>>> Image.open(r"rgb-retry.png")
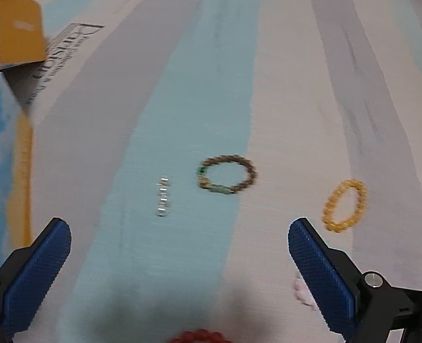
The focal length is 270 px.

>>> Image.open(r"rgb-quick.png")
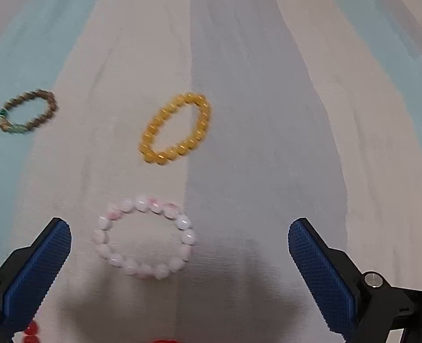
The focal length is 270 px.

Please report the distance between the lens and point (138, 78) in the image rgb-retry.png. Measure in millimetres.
about 398 mm
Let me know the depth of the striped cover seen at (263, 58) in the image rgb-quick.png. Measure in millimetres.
about 293 mm
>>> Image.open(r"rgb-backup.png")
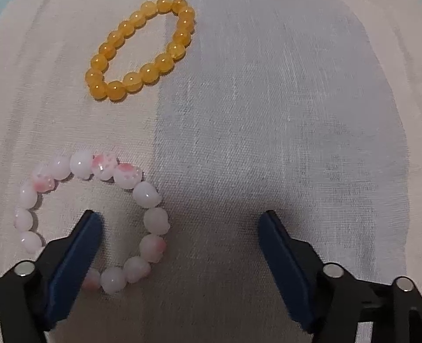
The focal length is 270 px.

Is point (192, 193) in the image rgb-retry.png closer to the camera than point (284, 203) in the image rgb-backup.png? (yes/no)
no
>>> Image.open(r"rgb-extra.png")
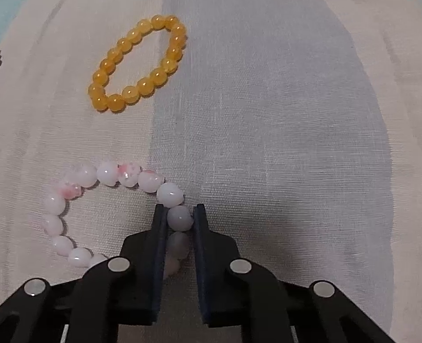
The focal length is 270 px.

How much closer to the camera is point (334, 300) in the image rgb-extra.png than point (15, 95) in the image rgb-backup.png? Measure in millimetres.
62 mm
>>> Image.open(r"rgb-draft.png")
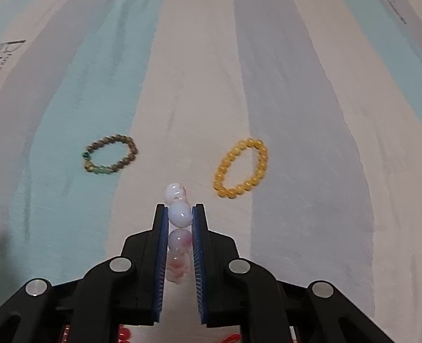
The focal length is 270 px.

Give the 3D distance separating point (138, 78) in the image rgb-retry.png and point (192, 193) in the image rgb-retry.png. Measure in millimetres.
about 217 mm
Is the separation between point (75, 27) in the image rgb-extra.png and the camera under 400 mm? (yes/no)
yes
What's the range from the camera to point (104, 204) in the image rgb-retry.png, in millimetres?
about 289 mm
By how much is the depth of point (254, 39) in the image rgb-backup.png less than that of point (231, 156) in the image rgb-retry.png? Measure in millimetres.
177 mm
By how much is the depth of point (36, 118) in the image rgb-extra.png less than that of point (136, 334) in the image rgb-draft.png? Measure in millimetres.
79 mm
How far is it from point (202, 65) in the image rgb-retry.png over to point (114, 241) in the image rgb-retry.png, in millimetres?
about 307 mm
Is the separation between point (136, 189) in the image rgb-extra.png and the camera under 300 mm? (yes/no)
yes
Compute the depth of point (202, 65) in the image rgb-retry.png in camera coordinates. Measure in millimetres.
about 424 mm
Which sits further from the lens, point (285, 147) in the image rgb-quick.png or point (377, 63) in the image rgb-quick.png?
point (377, 63) in the image rgb-quick.png
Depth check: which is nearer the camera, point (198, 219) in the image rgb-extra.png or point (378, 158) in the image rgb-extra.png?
point (198, 219) in the image rgb-extra.png
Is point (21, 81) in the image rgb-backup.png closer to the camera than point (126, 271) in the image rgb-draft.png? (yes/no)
no
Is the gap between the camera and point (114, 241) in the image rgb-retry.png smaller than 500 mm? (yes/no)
yes
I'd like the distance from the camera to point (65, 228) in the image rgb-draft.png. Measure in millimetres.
about 268 mm
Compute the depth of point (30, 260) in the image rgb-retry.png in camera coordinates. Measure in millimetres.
about 72 mm
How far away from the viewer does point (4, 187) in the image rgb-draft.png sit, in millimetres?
about 285 mm
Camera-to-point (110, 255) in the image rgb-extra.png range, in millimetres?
about 127 mm
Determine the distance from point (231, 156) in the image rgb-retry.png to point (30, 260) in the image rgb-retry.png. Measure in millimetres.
about 270 mm
